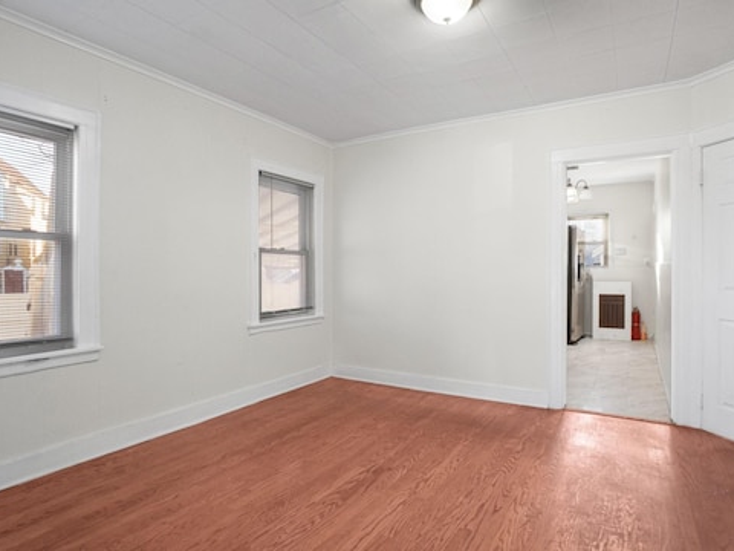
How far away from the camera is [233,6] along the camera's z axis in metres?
2.51

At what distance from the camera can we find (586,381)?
15.7 feet

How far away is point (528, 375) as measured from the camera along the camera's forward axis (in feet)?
13.1

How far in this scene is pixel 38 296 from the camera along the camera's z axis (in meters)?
2.86

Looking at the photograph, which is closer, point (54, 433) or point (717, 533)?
point (717, 533)

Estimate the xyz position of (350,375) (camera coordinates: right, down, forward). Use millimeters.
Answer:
(-176, 1147, 5055)

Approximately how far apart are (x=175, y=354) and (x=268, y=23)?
2.46 metres

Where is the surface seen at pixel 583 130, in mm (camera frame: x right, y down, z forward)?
(1878, -1252, 3737)

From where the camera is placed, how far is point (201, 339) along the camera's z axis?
146 inches

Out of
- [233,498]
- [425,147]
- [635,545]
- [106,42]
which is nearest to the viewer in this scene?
[635,545]

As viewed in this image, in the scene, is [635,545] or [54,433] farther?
[54,433]

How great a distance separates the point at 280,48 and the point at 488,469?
3.05 m

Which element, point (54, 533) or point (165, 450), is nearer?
point (54, 533)

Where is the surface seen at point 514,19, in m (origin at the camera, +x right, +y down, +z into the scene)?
(0.87, -1.50, 2.55)

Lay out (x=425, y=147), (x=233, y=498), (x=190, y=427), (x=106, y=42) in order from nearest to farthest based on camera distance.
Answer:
(x=233, y=498), (x=106, y=42), (x=190, y=427), (x=425, y=147)

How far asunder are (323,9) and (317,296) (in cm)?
306

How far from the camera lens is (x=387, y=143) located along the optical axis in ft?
15.7

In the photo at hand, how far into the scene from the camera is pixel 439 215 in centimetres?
450

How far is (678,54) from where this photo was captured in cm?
291

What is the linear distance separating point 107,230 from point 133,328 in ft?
2.32

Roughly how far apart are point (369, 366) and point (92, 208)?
306 cm

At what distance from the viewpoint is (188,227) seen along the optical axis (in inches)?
142

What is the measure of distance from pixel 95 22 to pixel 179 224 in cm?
140
